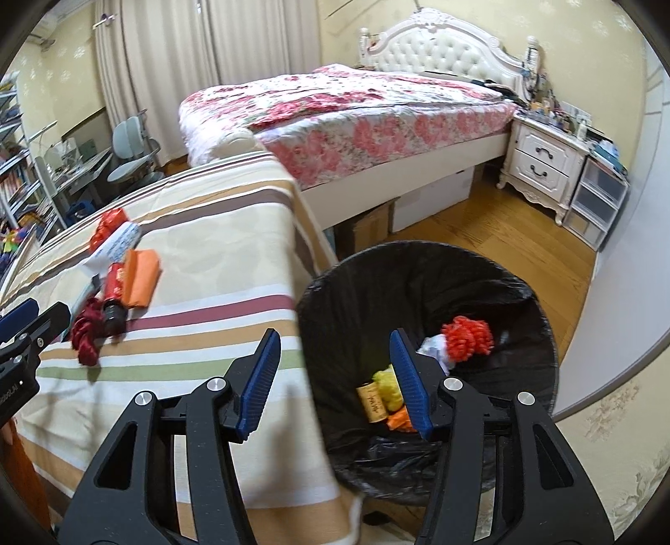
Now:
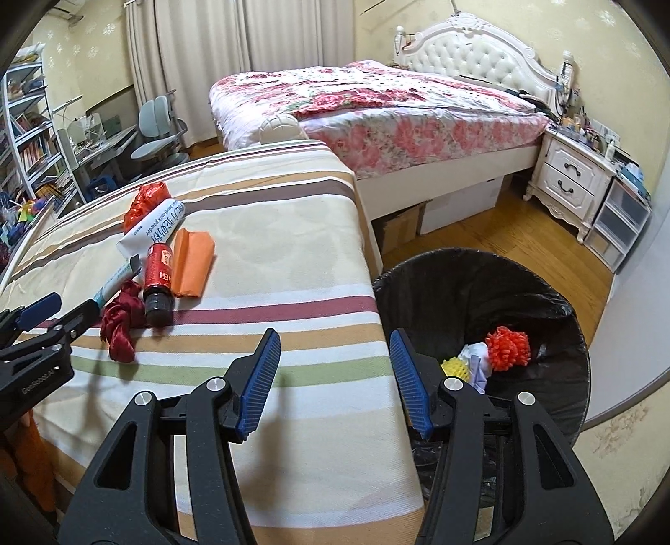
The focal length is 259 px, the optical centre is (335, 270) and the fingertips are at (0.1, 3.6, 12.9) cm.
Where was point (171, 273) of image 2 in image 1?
[123, 288]
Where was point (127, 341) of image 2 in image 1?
[90, 347]
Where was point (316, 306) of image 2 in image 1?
[236, 307]
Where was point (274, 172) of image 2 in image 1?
[220, 187]
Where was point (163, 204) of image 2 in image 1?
[121, 227]
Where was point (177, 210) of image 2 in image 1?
[133, 231]
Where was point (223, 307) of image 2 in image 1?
[164, 313]
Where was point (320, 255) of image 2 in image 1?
[245, 261]
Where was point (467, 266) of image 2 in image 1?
[414, 258]
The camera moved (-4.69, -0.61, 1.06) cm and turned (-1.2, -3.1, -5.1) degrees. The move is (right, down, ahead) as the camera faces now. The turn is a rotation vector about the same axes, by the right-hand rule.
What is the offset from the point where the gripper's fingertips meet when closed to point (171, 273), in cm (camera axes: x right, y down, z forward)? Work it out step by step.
Match in image 1: (123, 288)
Lens distortion: too large to triangulate
Depth by eye: about 15.7 cm
Right of the camera: about -11.6 cm
Down from the camera: about 0.2 cm
From the fingertips = (right, down, depth) - fingertips = (-11.6, 0.2, 15.7) - (0.1, 3.6, 12.9) = (-11.7, -3.4, 2.8) cm
If I closed now, would that point be between the fingertips? no
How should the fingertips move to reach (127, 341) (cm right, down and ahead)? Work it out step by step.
Match in image 1: (90, 347)
Lens distortion: too large to triangulate
Depth by eye: about 11.6 cm
Right of the camera: about -12.8 cm
Down from the camera: about 4.3 cm
From the fingertips = (right, down, depth) - fingertips = (-12.8, 4.3, 11.6) - (0.1, 3.6, 12.9) = (-12.9, 0.7, -1.3) cm
If I closed now, would that point be between the fingertips? no
